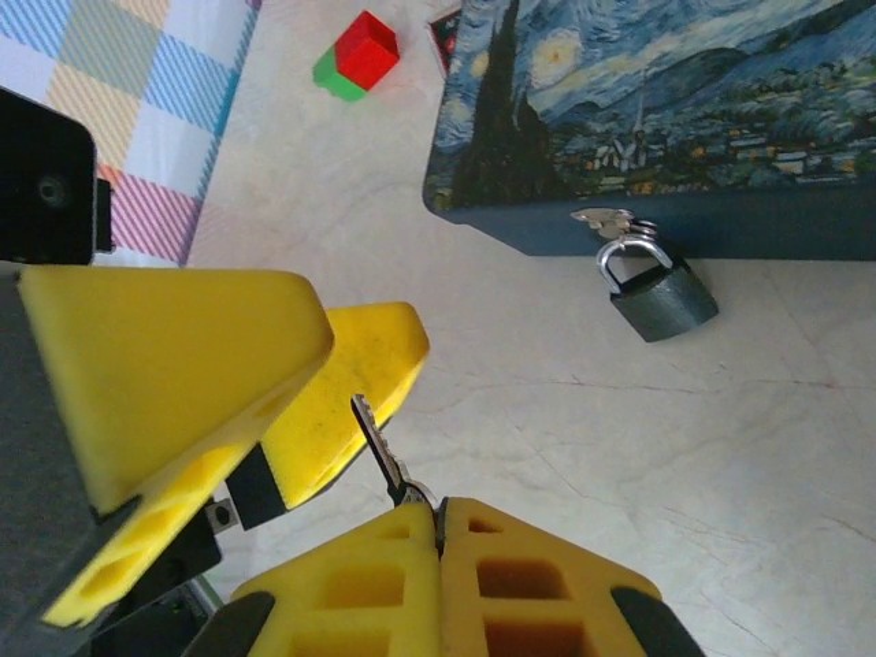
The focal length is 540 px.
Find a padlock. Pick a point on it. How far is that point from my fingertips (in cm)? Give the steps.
Where the fingertips would meet: pixel (440, 533), depth ≈ 9.3 cm
Padlock: pixel (664, 300), depth ≈ 21.0 cm
Forward = object depth − fingertip depth = 21.0 − 9.3 = 11.7 cm
Right of the fingertips ≈ 9.0 cm
Down from the fingertips ≈ -4.7 cm
Straight-line distance = √(forward² + right² + down²) = √(11.7² + 9.0² + (-4.7)²) = 15.5 cm
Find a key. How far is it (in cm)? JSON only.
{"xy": [403, 489], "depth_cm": 11.1}
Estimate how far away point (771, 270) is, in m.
0.207
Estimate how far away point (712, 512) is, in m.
0.205
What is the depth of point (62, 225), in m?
0.142
